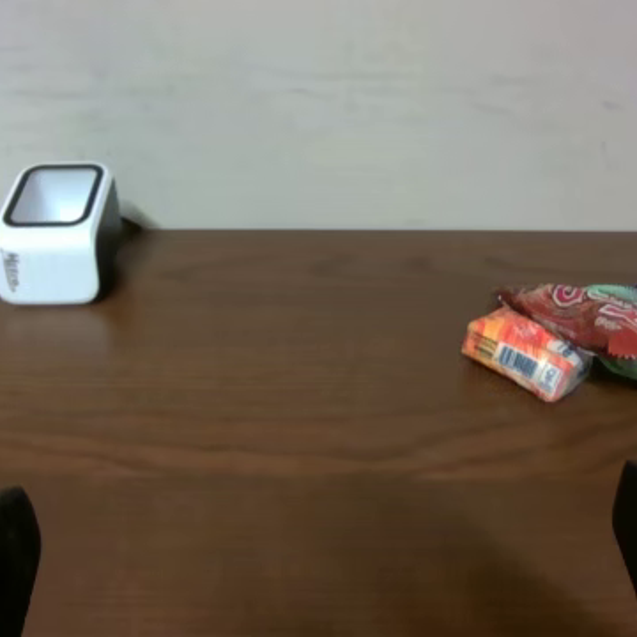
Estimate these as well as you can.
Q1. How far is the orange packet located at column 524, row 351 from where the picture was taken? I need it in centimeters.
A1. 37.8 cm.

